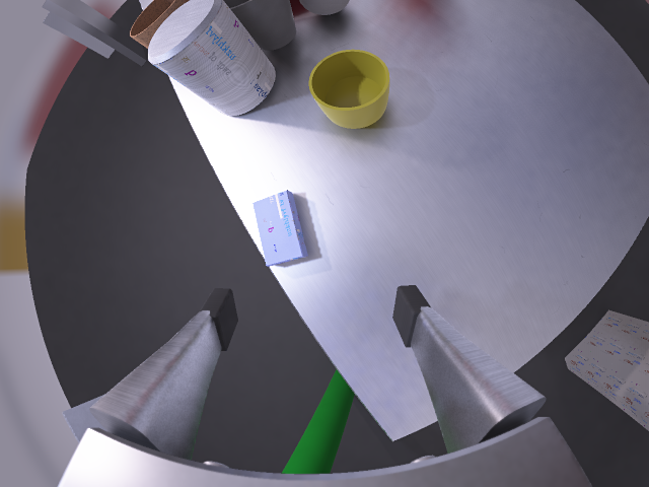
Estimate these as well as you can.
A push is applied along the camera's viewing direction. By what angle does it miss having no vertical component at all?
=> 76°.
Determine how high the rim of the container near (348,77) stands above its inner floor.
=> 0.032 metres.
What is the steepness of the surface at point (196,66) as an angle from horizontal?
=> 90°.
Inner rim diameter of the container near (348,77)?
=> 0.057 metres.
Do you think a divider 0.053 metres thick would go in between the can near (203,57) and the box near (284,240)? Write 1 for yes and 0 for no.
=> 1
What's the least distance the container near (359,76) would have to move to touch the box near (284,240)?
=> 0.068 metres.
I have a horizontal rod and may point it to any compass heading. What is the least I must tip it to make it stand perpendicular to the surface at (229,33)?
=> 0°.
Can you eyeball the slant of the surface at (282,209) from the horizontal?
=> 0°.
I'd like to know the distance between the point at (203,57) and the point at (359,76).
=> 0.132 metres.
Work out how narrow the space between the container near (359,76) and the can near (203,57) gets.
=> 0.053 metres.
